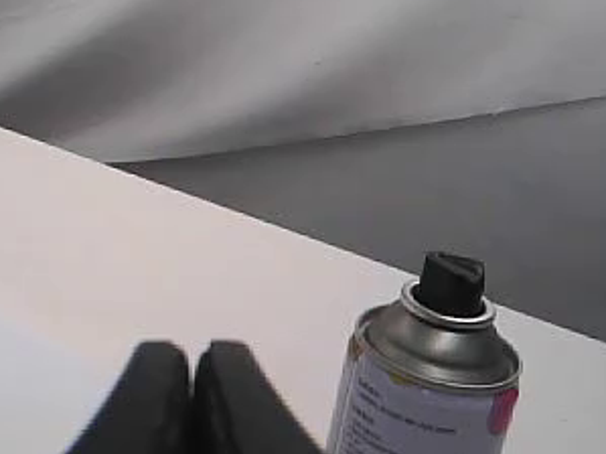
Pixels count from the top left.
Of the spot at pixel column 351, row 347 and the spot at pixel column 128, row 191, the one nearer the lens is the spot at pixel column 351, row 347.
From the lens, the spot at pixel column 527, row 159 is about 1034 mm away.
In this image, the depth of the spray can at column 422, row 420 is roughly 353 mm.
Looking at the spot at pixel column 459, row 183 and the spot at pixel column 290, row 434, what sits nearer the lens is the spot at pixel column 290, row 434.
